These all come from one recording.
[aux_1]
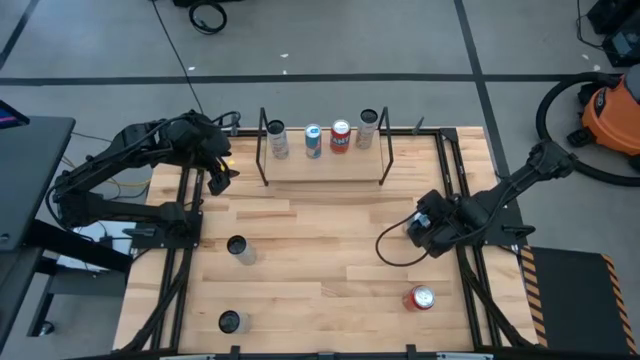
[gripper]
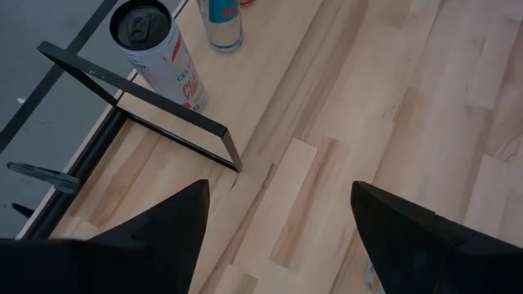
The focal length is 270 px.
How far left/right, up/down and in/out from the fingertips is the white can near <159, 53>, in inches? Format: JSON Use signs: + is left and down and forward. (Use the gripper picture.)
{"left_in": 4.1, "down_in": -2.2, "forward_in": 6.0}
